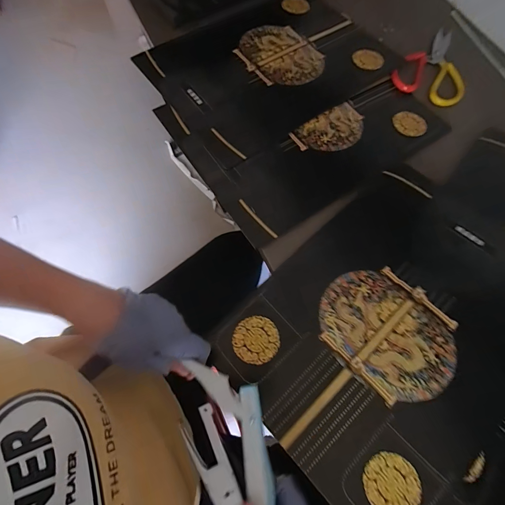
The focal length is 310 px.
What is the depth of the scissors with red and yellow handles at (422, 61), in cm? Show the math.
Endpoints: (441, 28), (441, 107)
True span ≈ 14.2 cm
Span in the image = 107 - 28 = 79 px
Depth = focal length · true span / span in the image = 310 · 14.2 / 79 = 55.7 cm
